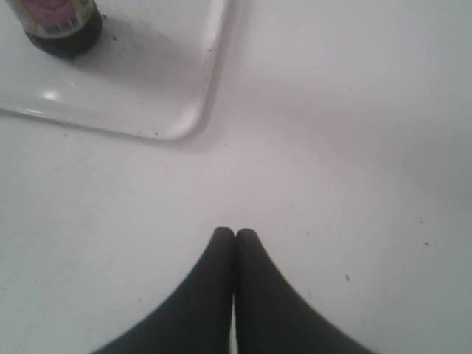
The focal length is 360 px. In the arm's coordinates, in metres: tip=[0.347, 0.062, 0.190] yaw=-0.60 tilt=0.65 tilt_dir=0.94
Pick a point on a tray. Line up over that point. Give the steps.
Tray: pixel (141, 84)
Spot straight below the gripper: (223, 265)
Gap right in the image ≈ -0.078 m
Gap up in the image ≈ 0.161 m
Image right, in the arm's axes = (cos(yaw), sin(yaw)) = (cos(-0.60), sin(-0.60)) = (0.825, -0.565)
Image up, in the arm's axes = (-sin(yaw), cos(yaw)) = (0.565, 0.825)
Move = gap right × image right + gap up × image up = -0.078 × (0.825, -0.565) + 0.161 × (0.565, 0.825) = (0.027, 0.177) m
Target = tip + move = (0.347, 0.062) + (0.027, 0.177) = (0.374, 0.239) m
Distance to move = √(0.027² + 0.177²) = 0.179 m
Lined up already (within 0.02 m)? 0.179 ≥ 0.02, so no
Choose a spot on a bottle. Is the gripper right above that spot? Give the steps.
Bottle: pixel (64, 27)
Spot straight below the gripper: (223, 265)
Gap right in the image ≈ -0.133 m
Gap up in the image ≈ 0.184 m
Image right, in the arm's axes = (cos(yaw), sin(yaw)) = (cos(-0.60), sin(-0.60)) = (0.825, -0.565)
Image up, in the arm's axes = (-sin(yaw), cos(yaw)) = (0.565, 0.825)
Move = gap right × image right + gap up × image up = -0.133 × (0.825, -0.565) + 0.184 × (0.565, 0.825) = (-0.006, 0.227) m
Target = tip + move = (0.347, 0.062) + (-0.006, 0.227) = (0.341, 0.289) m
Distance to move = √((-0.006)² + 0.227²) = 0.227 m
Lined up (within 0.02 m)? 0.227 ≥ 0.02, so no
